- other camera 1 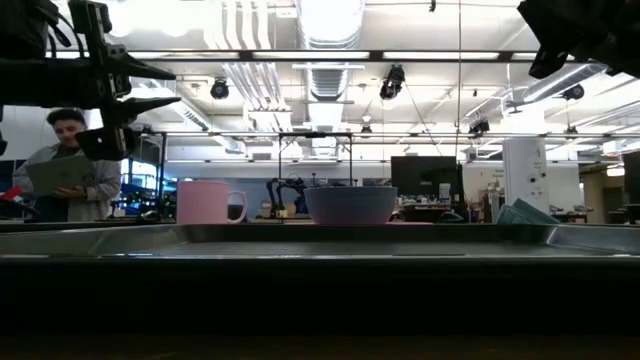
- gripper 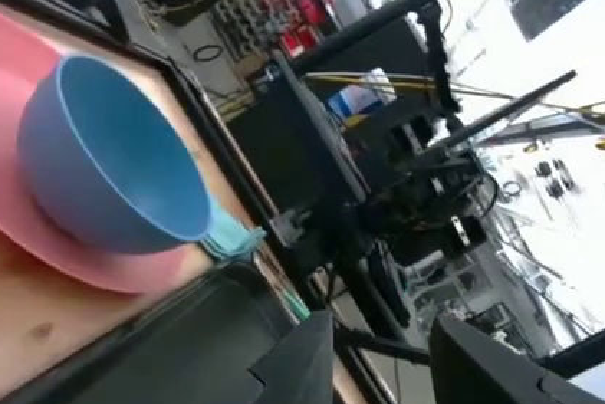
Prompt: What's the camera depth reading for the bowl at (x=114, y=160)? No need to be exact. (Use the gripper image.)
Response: 389 millimetres.

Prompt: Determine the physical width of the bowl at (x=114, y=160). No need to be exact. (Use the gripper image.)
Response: 123 millimetres.

